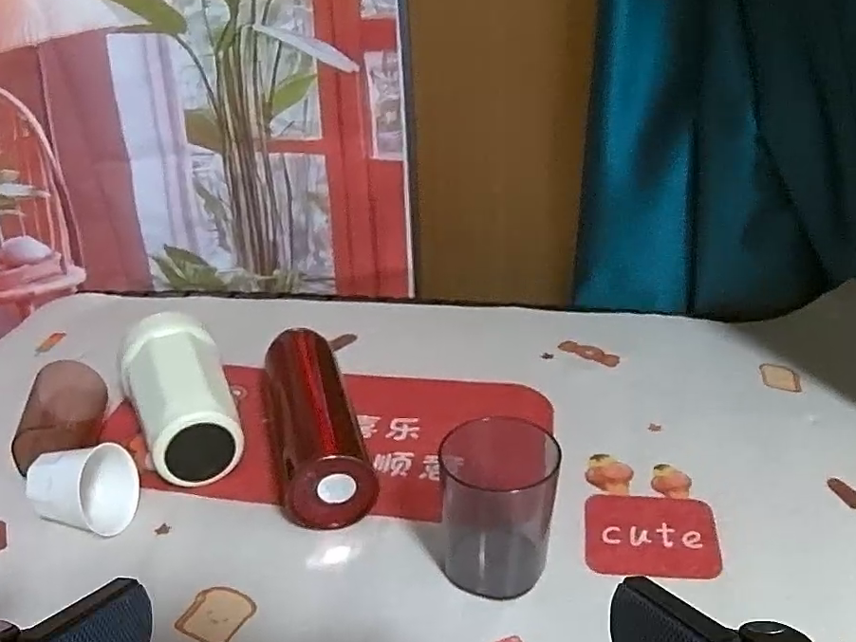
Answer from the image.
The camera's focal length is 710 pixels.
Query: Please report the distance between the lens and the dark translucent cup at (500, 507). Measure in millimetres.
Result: I'd say 370mm.
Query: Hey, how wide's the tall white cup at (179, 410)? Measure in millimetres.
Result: Probably around 72mm.
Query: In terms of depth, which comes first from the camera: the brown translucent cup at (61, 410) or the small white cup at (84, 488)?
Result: That would be the small white cup.
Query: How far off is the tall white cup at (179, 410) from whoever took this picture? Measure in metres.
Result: The camera is 0.486m from the tall white cup at (179, 410).
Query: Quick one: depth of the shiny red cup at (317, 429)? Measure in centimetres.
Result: Its depth is about 48.9cm.
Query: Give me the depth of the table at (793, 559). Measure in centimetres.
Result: Close to 41.4cm.
